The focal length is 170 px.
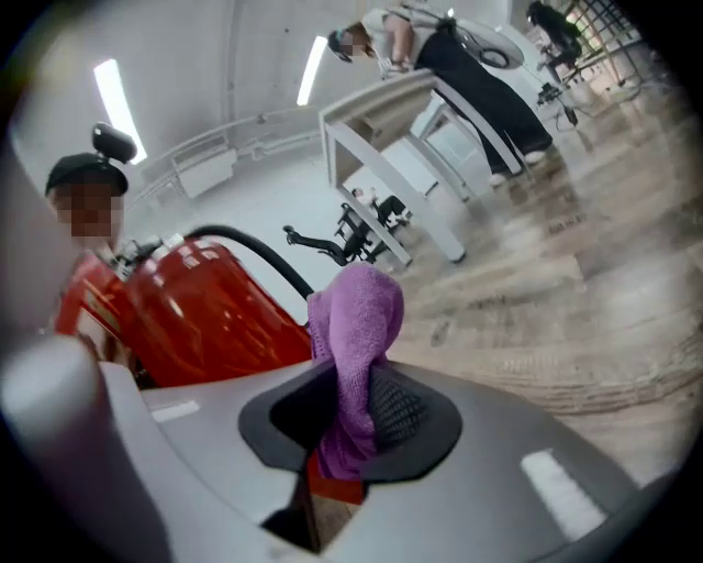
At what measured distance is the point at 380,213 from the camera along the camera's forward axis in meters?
2.91

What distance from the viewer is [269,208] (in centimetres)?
262.9

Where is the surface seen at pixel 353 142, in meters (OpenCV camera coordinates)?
(-0.009, -0.505, 0.522)

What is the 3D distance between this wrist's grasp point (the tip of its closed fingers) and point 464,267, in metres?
0.59

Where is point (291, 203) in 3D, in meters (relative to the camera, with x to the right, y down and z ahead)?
(-1.194, -1.366, 2.838)

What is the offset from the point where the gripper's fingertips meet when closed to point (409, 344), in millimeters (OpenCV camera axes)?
(171, 154, 367)

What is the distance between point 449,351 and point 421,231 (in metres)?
1.42

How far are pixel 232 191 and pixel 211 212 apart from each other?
0.55 meters

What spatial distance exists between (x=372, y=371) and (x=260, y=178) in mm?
3743

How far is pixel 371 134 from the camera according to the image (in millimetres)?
621

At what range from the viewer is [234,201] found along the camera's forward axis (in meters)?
2.37

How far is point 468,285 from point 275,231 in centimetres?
283.5

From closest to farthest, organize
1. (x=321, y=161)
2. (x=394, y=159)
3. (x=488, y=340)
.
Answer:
(x=488, y=340) → (x=321, y=161) → (x=394, y=159)

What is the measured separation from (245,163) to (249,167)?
0.17m

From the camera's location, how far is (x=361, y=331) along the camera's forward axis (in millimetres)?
94

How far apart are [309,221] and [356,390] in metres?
3.12

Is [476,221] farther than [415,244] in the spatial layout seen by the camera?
No

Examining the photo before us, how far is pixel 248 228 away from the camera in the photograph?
2.39 meters

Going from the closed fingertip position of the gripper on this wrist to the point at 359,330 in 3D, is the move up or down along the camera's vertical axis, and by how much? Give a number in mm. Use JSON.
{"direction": "up", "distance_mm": 22}

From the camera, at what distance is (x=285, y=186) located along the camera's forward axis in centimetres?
286.5

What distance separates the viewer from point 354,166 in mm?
935

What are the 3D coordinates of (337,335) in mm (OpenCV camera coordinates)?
(-11, 36, 97)

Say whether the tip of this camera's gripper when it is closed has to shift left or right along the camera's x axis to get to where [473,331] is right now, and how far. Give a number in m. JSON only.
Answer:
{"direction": "right", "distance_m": 0.278}

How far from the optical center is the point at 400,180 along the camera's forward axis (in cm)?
54.3

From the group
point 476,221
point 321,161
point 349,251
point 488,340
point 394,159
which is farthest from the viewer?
point 394,159

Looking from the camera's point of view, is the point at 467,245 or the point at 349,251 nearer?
the point at 467,245
